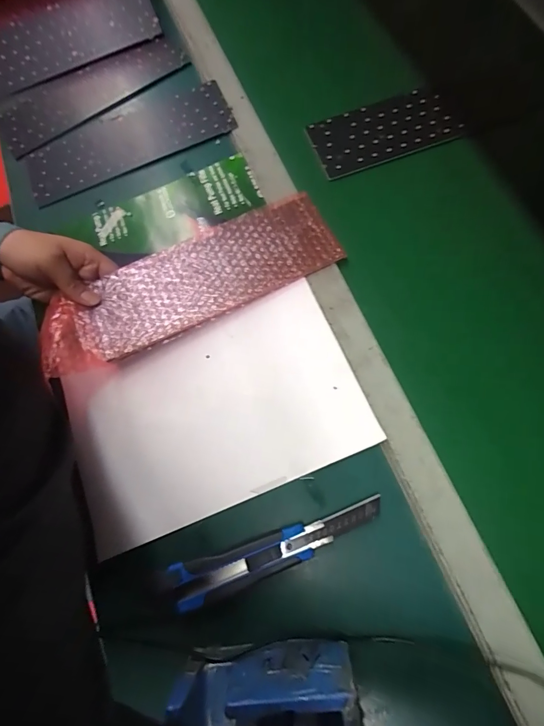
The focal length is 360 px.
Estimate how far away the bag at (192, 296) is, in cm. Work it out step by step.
Edges: (41, 348), (326, 224)
Actual span parallel to the image plane ≈ 33.9 cm
Apparent span = √((326 − 41)² + (348 − 224)²) = 311 px
Depth = focal length × actual span / apparent span = 360 × 33.9 / 311 = 39.2 cm
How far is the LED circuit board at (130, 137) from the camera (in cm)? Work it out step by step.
Edges: (30, 181), (227, 102)
Actual span parallel to the image plane ≈ 29.0 cm
Apparent span = √((227 − 30)² + (181 − 102)²) = 212 px
Depth = focal length × actual span / apparent span = 360 × 29.0 / 212 = 49.2 cm
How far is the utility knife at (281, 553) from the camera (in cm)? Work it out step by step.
Edges: (157, 591), (379, 513)
Actual span parallel to the image plane ≈ 20.7 cm
Apparent span = √((379 − 157)² + (591 − 513)²) = 235 px
Depth = focal length × actual span / apparent span = 360 × 20.7 / 235 = 31.7 cm
